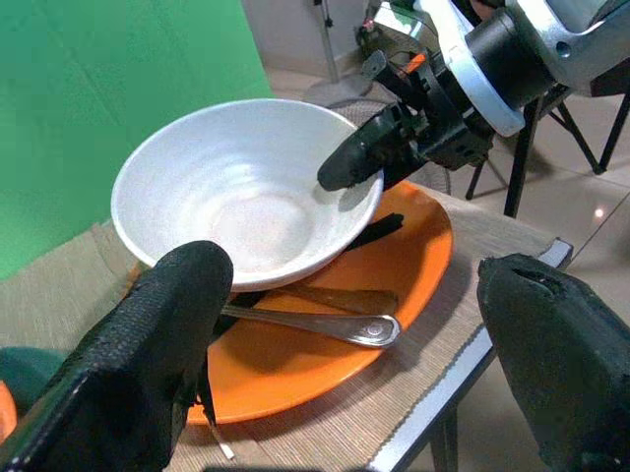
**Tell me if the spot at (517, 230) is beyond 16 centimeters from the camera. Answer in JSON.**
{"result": true}

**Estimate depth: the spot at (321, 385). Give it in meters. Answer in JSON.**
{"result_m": 0.197}

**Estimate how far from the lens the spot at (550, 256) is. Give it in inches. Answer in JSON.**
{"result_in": 9.4}

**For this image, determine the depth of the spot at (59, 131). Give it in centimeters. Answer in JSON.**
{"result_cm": 34.1}

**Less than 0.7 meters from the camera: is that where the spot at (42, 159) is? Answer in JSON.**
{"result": true}

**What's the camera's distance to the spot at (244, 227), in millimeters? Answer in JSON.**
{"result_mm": 286}

